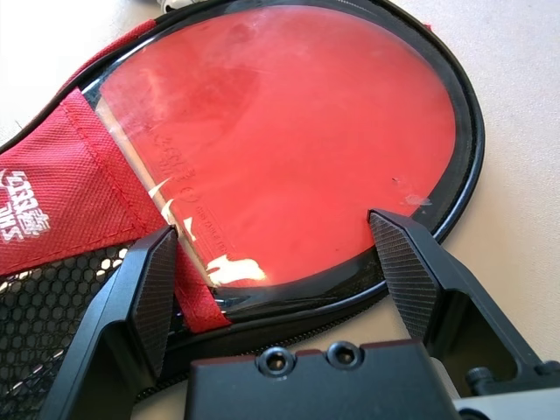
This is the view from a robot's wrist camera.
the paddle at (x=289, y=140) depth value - 14.6cm
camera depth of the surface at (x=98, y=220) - 13.3cm
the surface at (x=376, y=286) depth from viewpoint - 12.2cm
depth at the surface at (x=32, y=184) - 13.7cm
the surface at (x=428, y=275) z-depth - 8.3cm
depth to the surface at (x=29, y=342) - 12.0cm
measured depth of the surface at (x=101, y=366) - 6.9cm
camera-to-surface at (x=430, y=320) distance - 8.3cm
